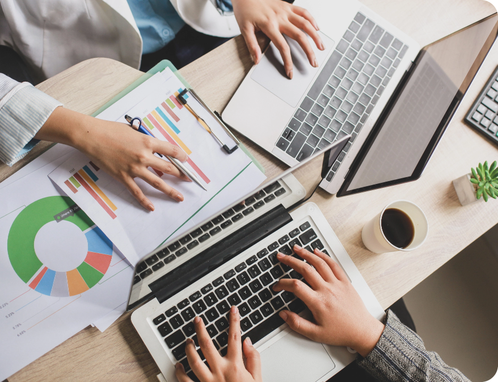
Question: Does the printed chart document at column 167, row 211 fit in 100 millimetres of space side to side? Return a boolean.
Answer: False

Question: How wide is the white coffee mug, for grasping purposes in mm? Reply in plain English.
Answer: Just about 68 millimetres.

Question: Roughly how long would you say the pen at column 169, row 158 is in mm? Reply in plain English.
Answer: Estimated 154 millimetres.

Question: Depth of the green clipboard at column 184, row 82 from the viewer in mm? Reply in plain English.
Answer: Roughly 500 millimetres.

Question: In the real world, how long is the white coffee mug in mm? Reply in plain English.
Answer: I'd guess 95 millimetres.

